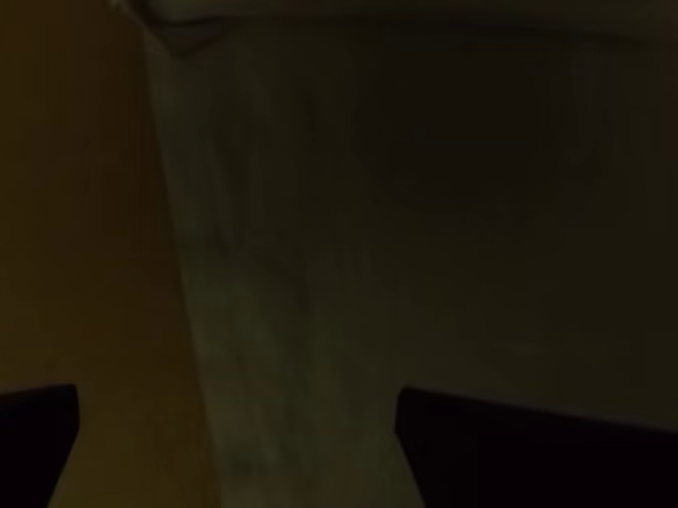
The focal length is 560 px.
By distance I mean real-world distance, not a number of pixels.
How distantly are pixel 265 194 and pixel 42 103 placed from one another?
0.106m

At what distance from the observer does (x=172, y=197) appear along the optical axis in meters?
0.215

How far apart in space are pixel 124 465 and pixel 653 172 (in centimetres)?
31.6

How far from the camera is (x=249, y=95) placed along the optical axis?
0.229m

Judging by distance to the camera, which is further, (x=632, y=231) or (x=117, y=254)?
(x=632, y=231)

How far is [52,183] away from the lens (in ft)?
0.667

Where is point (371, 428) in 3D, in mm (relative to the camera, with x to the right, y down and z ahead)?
(14, 70, 218)

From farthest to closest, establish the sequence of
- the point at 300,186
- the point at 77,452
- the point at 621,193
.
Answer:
the point at 621,193 > the point at 300,186 > the point at 77,452

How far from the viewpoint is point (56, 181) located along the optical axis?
0.669 feet

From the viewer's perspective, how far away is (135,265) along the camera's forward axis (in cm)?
20.6

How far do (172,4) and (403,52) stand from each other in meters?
0.110

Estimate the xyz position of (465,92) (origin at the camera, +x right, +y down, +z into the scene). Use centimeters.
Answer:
(6.4, -7.8, 26.0)

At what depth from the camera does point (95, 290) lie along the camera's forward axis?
0.200 meters

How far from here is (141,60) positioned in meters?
0.225

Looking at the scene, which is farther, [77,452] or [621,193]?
[621,193]

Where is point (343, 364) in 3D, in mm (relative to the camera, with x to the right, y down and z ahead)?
(3, 44, 219)

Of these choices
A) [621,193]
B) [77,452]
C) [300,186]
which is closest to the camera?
[77,452]

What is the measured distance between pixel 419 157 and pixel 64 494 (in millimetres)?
205

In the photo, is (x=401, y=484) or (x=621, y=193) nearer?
(x=401, y=484)

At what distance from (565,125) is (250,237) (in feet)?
0.586

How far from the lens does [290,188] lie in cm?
22.7

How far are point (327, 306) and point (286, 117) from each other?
0.082 metres

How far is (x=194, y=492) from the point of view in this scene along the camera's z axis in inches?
7.68
